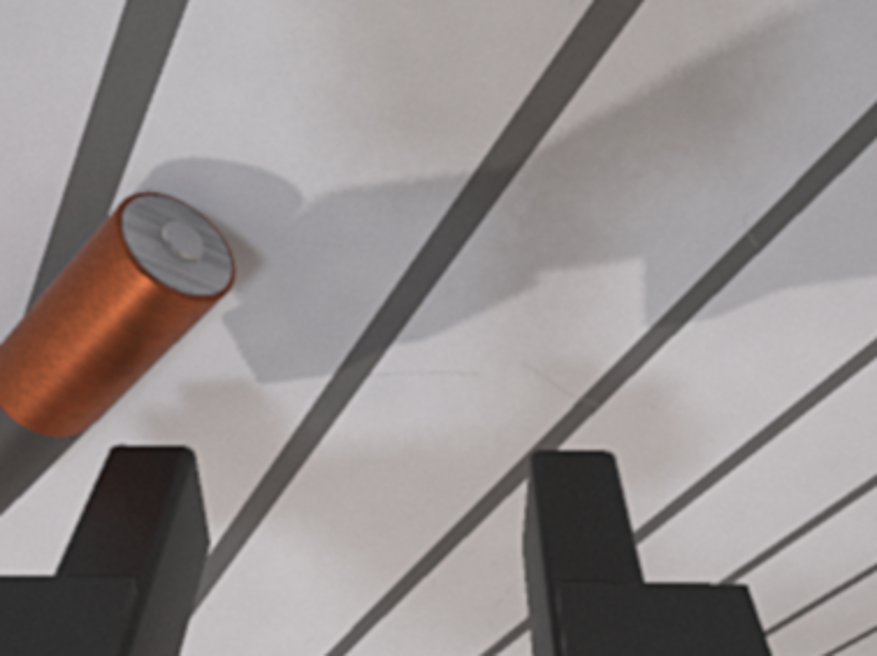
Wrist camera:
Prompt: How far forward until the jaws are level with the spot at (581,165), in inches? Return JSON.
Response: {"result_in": 1.0}

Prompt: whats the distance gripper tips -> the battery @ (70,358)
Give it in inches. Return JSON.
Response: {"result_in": 1.9}

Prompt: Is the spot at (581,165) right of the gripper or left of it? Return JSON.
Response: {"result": "right"}

